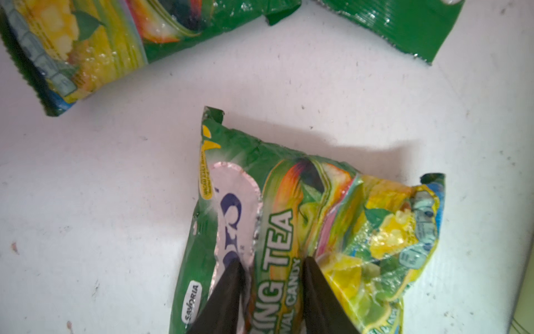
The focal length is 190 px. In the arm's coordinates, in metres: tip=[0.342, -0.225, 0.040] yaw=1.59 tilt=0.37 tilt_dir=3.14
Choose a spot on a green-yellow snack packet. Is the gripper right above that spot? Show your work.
Green-yellow snack packet: pixel (333, 216)
Spot straight below the gripper: (267, 271)
Offset right in the image ≈ 0.031 m
Offset up in the image ≈ 0.029 m
Image right, in the arm's axes = (cos(yaw), sin(yaw)) = (cos(1.59), sin(1.59)) = (-0.019, 1.000)
Image up, in the arm's axes = (-sin(yaw), cos(yaw)) = (-1.000, -0.019)
Move = offset right * image right + offset up * image up = 0.031 * (-0.019, 1.000) + 0.029 * (-1.000, -0.019) = (-0.030, 0.030) m
New position = tip + move = (0.342, -0.225) + (-0.030, 0.030) = (0.312, -0.195) m
Length of the move = sqrt((-0.030)^2 + 0.030^2) = 0.042 m
Lined up (within 0.02 m)? 0.042 >= 0.02, so no
